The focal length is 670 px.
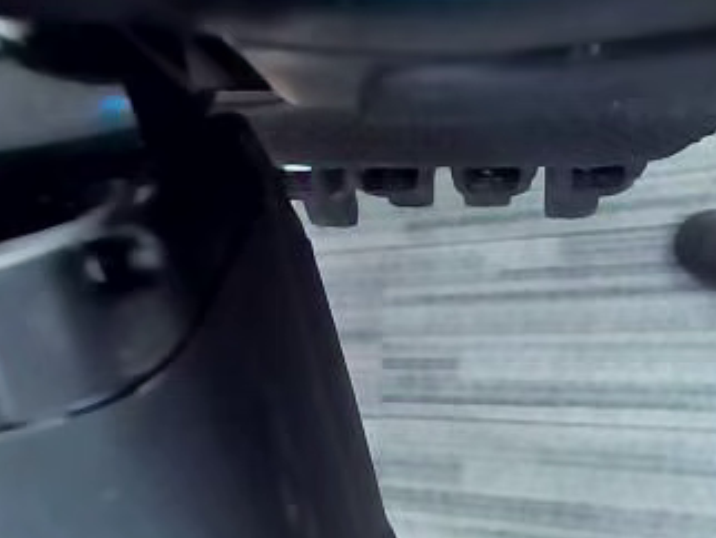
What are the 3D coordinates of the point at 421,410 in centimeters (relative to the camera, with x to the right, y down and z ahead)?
(6.3, 14.1, 65.0)

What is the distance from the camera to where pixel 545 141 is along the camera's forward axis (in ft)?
0.270

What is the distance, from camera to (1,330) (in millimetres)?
42

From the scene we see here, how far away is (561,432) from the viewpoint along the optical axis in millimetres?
577

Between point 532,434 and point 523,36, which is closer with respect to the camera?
point 523,36

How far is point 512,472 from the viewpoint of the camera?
1.958 feet

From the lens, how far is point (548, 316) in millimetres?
594

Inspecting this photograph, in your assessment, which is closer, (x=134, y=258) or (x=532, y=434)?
(x=134, y=258)

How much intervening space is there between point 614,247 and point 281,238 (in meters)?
0.561

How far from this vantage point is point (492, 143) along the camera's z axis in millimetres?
83

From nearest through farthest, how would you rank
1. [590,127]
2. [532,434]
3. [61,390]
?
[61,390], [590,127], [532,434]

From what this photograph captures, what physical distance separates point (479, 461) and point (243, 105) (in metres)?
0.596

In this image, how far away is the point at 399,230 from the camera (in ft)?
2.237

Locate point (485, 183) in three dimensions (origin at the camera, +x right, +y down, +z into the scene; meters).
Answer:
(0.021, -0.014, 0.113)

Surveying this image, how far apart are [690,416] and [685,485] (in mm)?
57

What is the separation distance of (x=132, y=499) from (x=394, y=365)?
63.2cm

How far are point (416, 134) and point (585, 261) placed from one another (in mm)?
540

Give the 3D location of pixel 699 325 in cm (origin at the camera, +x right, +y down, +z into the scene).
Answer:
(27.8, 4.7, 53.0)

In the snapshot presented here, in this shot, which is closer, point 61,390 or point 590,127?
point 61,390

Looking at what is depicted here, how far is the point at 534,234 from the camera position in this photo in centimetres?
60.8

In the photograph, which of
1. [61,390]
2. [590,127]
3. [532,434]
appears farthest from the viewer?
[532,434]

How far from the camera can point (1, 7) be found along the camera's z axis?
0.157 feet

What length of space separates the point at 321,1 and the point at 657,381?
0.568 metres
